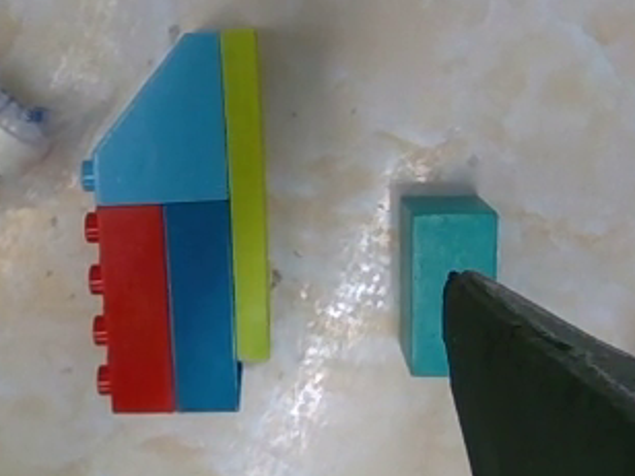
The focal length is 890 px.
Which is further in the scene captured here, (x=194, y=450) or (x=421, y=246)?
(x=194, y=450)

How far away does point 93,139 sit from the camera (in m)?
0.277

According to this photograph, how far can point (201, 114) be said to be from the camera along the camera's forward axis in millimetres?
246

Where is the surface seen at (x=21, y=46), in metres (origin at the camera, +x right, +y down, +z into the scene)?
(-0.094, -0.060, 0.269)

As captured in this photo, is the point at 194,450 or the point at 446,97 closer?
the point at 446,97

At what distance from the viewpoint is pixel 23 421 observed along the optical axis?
30.0 centimetres

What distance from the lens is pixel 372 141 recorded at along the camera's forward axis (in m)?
0.283

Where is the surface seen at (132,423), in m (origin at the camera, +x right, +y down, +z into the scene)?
(-0.063, 0.063, 0.302)

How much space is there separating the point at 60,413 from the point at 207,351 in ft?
0.232

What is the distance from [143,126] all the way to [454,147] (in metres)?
0.099

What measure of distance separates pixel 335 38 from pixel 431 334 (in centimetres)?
9.4

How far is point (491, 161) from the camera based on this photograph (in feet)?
0.940

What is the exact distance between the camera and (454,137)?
284mm

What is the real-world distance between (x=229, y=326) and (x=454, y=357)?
0.403ft

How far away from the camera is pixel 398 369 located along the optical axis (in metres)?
0.302

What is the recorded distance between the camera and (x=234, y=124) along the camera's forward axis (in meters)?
0.247

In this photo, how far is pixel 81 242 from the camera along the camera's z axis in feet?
0.936

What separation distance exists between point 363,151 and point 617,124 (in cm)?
7.8

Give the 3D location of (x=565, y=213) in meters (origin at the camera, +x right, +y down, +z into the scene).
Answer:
(0.077, -0.008, 0.292)

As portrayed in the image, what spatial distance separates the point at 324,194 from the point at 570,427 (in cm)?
18.5
